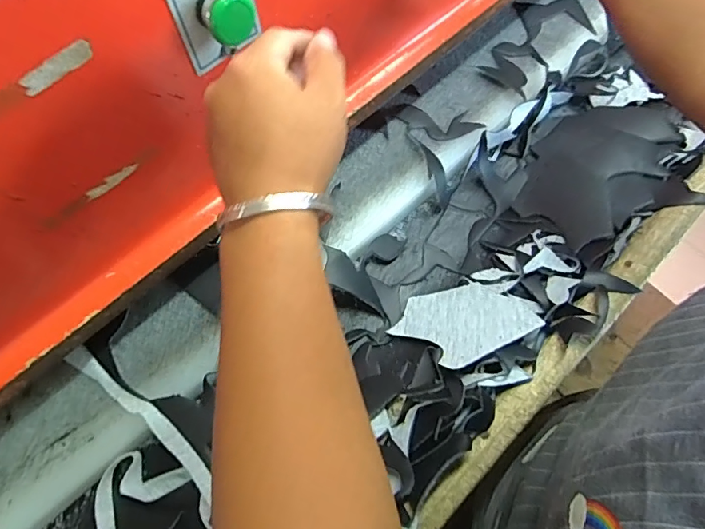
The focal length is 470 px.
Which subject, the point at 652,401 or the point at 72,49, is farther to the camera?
the point at 72,49

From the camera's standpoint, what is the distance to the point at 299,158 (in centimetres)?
24.3

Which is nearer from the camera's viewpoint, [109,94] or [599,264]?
[109,94]

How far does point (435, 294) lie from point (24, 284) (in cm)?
36.8

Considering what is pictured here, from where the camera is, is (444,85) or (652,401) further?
(444,85)

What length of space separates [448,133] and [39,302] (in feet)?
1.462

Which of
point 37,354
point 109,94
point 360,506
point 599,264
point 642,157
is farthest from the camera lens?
point 642,157

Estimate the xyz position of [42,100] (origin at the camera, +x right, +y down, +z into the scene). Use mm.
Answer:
(-181, -96, 277)

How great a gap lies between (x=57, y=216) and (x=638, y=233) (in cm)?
52.2

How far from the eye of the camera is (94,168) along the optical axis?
33.7 cm

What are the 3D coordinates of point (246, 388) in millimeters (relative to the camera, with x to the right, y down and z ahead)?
(-47, 55, 211)

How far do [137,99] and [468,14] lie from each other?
39.2 cm

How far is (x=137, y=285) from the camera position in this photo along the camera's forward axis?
42.6 cm

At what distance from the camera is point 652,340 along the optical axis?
277mm

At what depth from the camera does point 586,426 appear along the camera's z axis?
269 mm

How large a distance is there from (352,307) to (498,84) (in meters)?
0.331

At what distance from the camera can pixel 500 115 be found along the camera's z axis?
0.564 m

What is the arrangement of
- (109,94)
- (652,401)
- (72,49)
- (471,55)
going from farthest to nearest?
1. (471,55)
2. (109,94)
3. (72,49)
4. (652,401)

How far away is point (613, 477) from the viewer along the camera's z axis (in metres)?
0.203

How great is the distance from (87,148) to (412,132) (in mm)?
353

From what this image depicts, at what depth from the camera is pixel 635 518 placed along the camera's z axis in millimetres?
185

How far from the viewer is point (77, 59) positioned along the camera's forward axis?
27.5 centimetres

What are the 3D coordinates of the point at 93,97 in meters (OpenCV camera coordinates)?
(-0.165, -0.106, 0.302)
